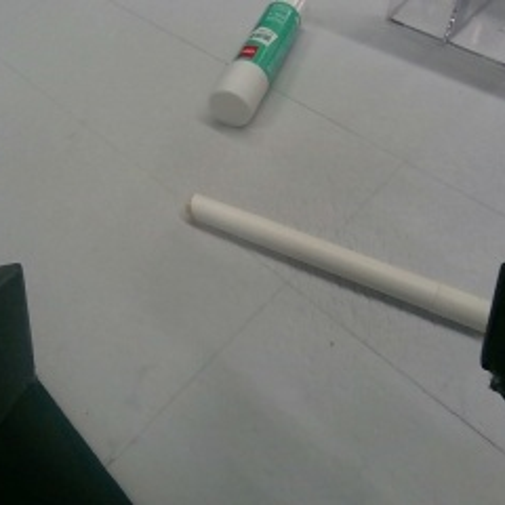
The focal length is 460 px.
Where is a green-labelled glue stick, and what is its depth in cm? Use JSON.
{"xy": [249, 74], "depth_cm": 24.7}
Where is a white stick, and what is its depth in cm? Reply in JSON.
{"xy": [438, 299], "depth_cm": 18.8}
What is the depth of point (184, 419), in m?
0.188
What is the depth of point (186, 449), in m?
0.182
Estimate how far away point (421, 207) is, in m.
0.221
